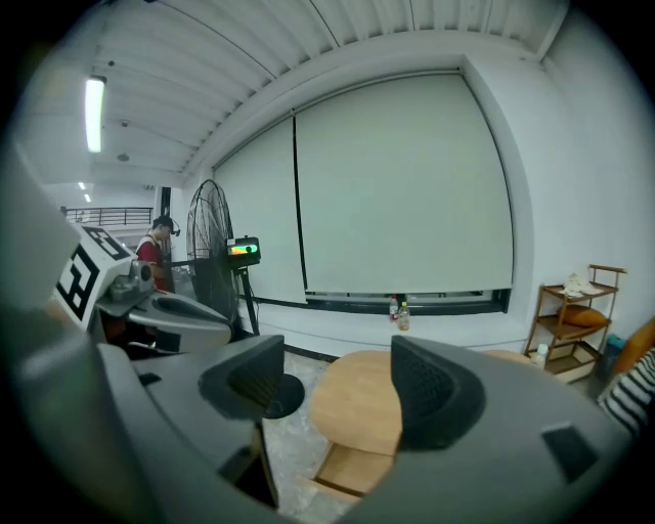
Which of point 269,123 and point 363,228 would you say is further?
point 269,123

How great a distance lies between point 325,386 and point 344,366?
0.468 ft

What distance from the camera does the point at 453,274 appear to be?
0.950 meters

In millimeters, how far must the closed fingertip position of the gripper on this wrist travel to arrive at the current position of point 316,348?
1390

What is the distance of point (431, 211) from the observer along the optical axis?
964 mm

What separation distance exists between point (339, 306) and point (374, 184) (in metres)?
1.158

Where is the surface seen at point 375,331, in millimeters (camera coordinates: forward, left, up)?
(1067, -317, -511)

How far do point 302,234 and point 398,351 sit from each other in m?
1.394

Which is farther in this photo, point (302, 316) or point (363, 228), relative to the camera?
point (302, 316)

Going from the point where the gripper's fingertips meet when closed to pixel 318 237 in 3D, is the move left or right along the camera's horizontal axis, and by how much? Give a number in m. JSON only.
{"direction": "left", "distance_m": 0.109}

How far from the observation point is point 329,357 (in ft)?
4.095

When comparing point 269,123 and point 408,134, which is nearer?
point 408,134

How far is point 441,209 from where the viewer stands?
0.933m

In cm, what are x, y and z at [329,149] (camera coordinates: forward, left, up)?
(120.3, 2.7, 99.5)

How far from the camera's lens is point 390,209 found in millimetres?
1079

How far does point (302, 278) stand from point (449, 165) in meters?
1.552

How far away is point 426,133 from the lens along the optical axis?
875 mm

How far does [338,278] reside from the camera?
4.315ft

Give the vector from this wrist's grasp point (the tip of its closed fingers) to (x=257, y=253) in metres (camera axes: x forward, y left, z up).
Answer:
(0.671, 0.390, 0.099)

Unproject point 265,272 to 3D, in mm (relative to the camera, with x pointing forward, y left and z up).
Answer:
(1670, 751, -123)

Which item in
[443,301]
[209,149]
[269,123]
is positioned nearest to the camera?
[443,301]

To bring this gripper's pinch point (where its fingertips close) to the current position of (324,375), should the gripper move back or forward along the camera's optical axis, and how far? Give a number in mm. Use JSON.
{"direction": "forward", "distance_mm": 513}

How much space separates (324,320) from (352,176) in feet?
4.136

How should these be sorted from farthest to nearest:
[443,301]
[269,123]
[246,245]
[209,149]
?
[209,149]
[269,123]
[443,301]
[246,245]

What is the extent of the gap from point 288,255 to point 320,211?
0.543m

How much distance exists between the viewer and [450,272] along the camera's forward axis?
0.957m

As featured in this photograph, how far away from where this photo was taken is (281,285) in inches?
62.51
